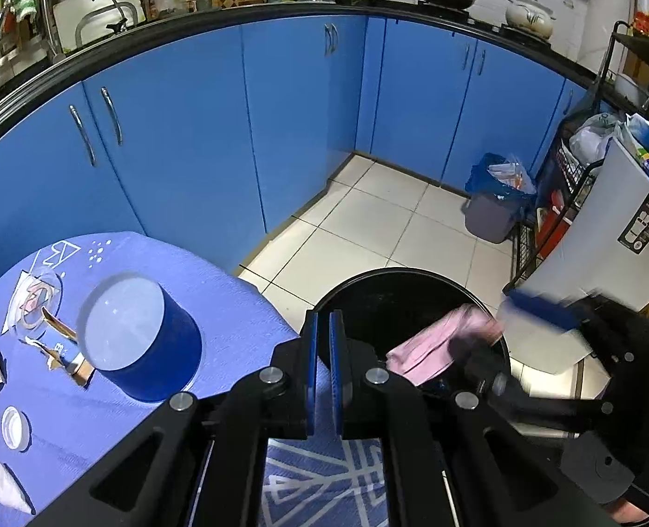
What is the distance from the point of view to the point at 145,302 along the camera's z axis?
14.5 cm

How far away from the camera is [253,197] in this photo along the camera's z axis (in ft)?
2.712

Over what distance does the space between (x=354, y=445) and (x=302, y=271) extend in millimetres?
828

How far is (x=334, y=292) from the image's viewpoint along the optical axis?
0.293 meters

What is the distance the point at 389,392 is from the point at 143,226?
0.599 metres

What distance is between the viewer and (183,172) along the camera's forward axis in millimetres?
547

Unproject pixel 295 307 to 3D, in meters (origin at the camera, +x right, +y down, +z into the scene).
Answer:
(-0.091, 0.136, 0.881)

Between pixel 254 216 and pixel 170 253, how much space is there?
2.196ft

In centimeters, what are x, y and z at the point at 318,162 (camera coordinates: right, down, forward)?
(-2.3, -38.9, 106.0)

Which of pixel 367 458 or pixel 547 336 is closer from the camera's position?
pixel 367 458

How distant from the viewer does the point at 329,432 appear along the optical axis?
0.491 ft

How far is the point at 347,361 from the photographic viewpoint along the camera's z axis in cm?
8.6

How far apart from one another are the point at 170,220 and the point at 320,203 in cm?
70.7

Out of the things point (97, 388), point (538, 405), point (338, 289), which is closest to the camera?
point (538, 405)

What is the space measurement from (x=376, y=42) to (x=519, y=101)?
2.062 feet

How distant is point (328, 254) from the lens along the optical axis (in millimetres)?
1013

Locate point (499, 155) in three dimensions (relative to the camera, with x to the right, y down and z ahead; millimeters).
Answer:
(745, -451, 986)

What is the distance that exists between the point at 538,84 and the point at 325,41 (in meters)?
0.801

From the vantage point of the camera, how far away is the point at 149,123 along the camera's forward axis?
408mm

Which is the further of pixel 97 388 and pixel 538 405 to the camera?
pixel 97 388

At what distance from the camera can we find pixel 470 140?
1.024 m

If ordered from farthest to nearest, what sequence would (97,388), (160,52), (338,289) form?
1. (160,52)
2. (338,289)
3. (97,388)
